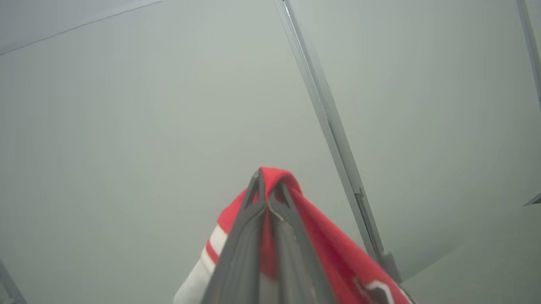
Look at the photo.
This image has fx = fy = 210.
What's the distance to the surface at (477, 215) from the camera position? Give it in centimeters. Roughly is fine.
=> 83 centimeters.
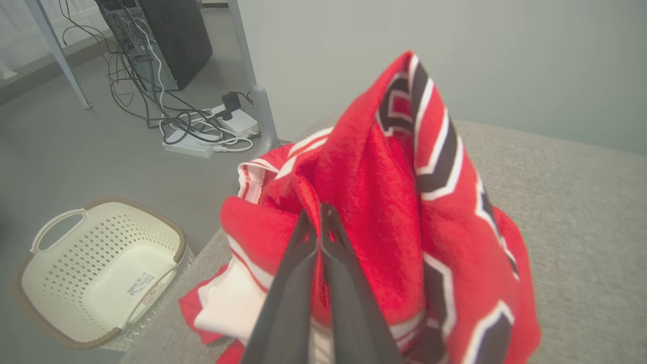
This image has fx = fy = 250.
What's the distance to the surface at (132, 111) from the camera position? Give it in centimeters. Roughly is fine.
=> 112 centimeters.
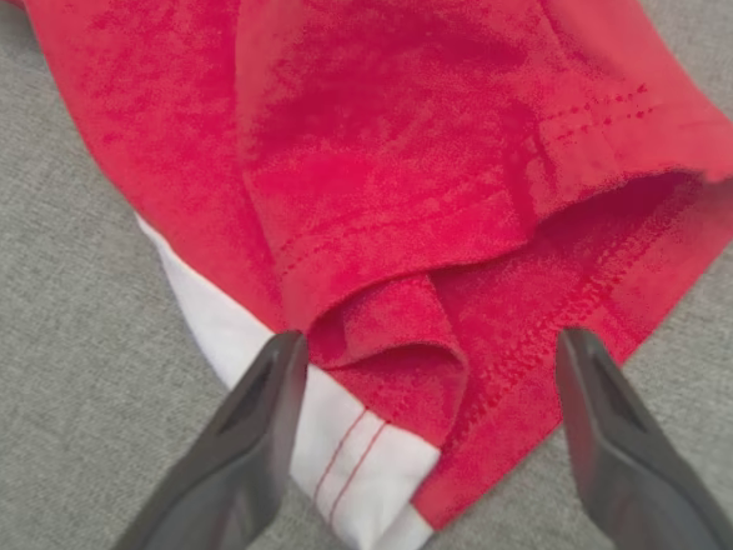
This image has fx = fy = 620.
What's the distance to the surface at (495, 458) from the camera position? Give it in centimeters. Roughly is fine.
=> 11 centimeters.
